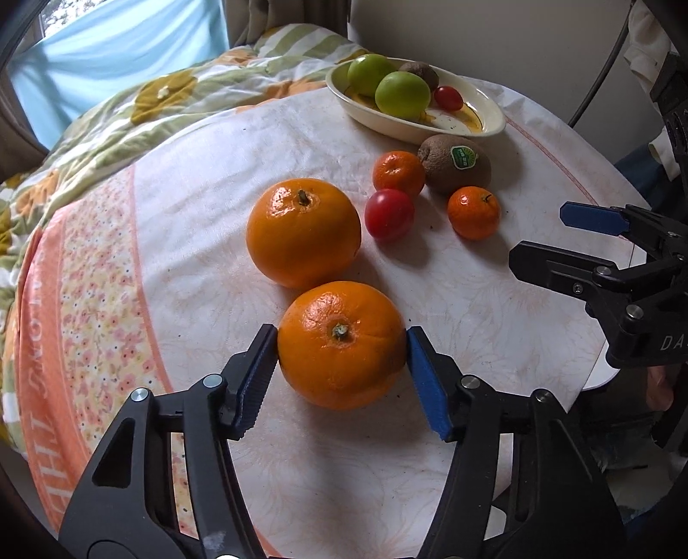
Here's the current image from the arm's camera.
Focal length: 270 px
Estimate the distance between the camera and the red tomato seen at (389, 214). Depth: 15.2 centimeters.
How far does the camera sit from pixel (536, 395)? 6.2 centimeters, roughly.
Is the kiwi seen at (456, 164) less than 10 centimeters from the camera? no
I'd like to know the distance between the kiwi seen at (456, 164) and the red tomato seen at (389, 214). Close to 6.9 centimeters.
